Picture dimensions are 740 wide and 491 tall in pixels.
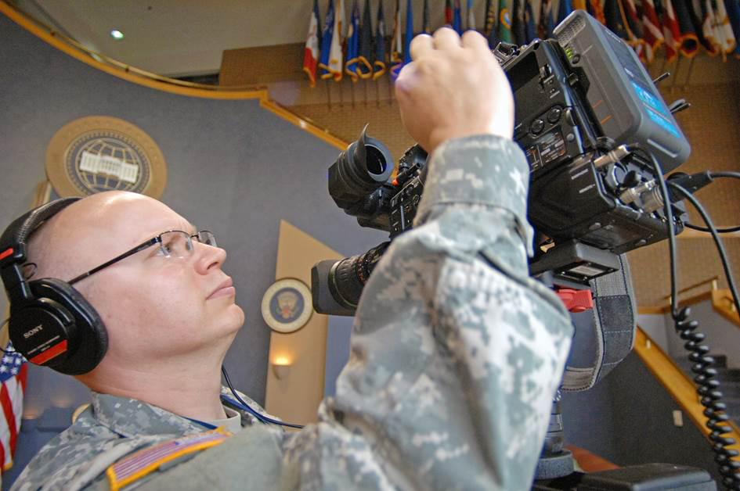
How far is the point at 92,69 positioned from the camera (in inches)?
145

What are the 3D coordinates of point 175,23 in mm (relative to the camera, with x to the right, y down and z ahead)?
(-2471, -2823, 5906)

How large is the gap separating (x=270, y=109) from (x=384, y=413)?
4054 mm

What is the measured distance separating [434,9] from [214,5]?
8.96 feet

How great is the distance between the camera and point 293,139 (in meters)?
4.08

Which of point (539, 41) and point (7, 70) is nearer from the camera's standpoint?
point (539, 41)

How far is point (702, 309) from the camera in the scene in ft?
13.7

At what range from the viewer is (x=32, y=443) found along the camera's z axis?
2928 millimetres

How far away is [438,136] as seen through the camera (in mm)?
512

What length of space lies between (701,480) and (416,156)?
2.38 feet

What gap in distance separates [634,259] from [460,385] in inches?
222

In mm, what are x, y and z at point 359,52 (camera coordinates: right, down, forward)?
(-129, -2271, 5484)

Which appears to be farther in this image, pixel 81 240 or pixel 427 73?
pixel 81 240

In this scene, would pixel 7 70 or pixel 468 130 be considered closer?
pixel 468 130

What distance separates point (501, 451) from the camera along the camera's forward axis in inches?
14.1

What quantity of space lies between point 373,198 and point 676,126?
1.91ft

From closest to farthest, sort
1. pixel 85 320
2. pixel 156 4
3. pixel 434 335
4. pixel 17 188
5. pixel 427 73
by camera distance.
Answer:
pixel 434 335
pixel 427 73
pixel 85 320
pixel 17 188
pixel 156 4

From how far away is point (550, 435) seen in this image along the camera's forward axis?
77 centimetres

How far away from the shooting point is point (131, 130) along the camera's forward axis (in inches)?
143

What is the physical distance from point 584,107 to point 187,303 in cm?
76

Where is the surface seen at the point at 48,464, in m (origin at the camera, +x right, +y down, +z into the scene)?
(-0.47, 0.32, 0.68)

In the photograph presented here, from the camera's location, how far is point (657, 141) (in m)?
0.72

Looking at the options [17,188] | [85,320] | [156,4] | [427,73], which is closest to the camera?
[427,73]
